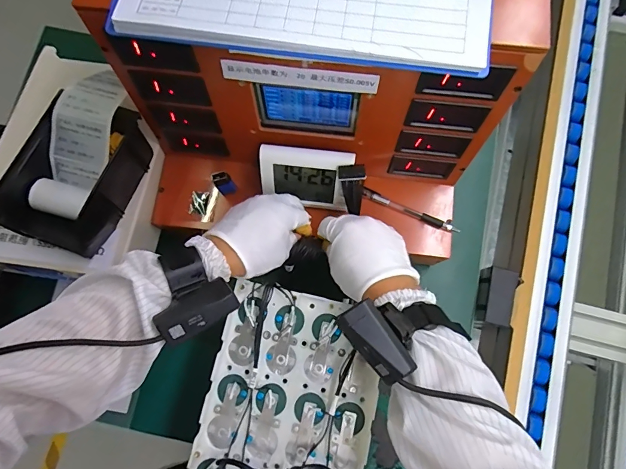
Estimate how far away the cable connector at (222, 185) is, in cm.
50.6
